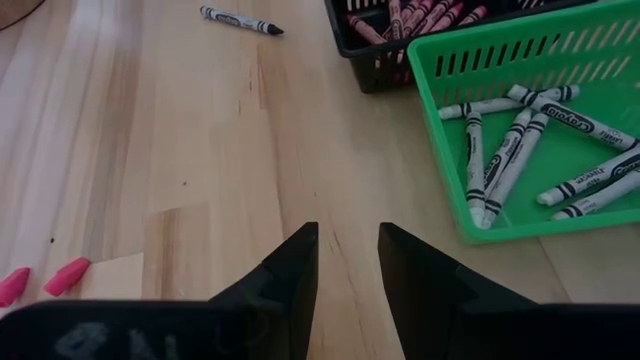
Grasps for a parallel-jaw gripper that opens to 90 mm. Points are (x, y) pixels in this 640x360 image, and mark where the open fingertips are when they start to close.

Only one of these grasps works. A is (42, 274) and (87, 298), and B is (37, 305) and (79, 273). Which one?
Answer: A

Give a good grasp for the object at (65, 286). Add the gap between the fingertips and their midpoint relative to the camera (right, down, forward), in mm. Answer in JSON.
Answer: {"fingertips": [[52, 257], [89, 299]], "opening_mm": 47, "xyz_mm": [-161, 61, 205]}

